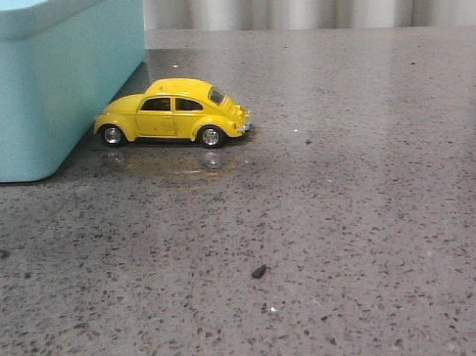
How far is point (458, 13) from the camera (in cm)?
72.9
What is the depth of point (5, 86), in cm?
25.8
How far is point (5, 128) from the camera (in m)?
0.27
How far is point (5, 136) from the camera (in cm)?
27.0
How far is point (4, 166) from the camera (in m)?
0.28
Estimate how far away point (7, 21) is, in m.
0.24
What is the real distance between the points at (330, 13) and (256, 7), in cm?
12.6
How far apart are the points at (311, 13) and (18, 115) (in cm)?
52.3
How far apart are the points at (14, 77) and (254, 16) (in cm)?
55.2
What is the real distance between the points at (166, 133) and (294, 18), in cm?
44.5
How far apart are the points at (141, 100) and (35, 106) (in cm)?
7.1
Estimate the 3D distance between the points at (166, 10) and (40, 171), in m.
0.51
